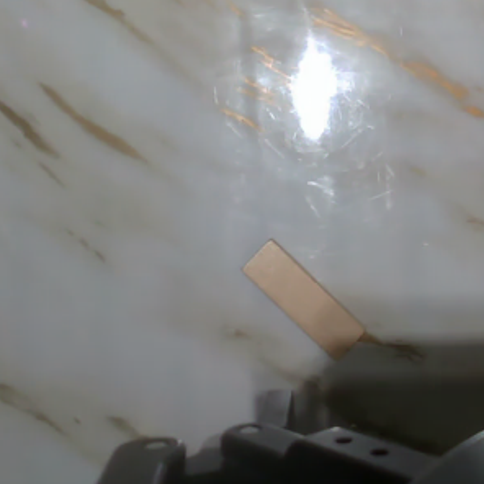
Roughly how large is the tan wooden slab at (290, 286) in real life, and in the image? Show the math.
Physical size ≈ 7.6 cm
Edges: (257, 255), (351, 345)
Size in the image = sqrt((351 - 257)^2 + (345 - 255)^2) = 130 px
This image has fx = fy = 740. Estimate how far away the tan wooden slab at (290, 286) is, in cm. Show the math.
Depth = focal length * physical size / size in the image = 740 * 7.6 / 130 = 43.3 cm
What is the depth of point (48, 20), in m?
0.42
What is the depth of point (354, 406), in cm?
42.8
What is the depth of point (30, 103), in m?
0.43
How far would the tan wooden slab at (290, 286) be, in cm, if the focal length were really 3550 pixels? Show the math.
Depth = focal length * physical size / size in the image = 3550 * 7.6 / 130 = 207.5 cm
